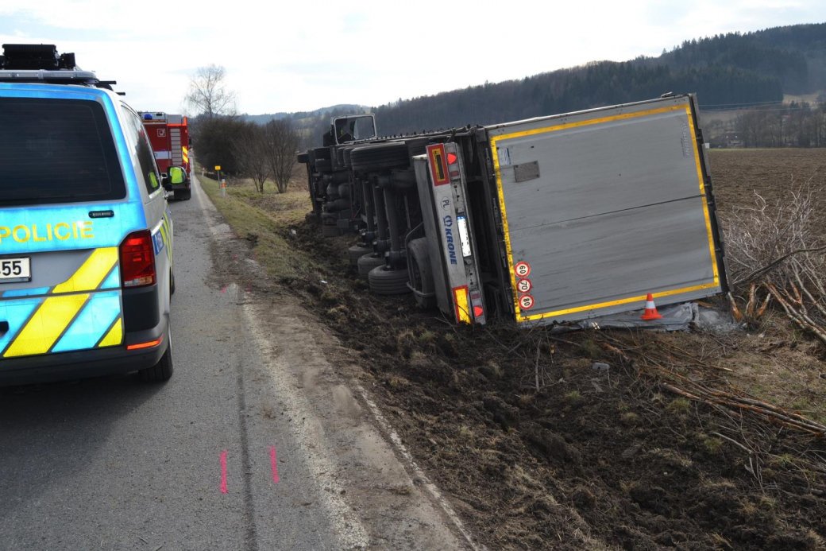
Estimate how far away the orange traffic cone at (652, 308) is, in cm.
679.3
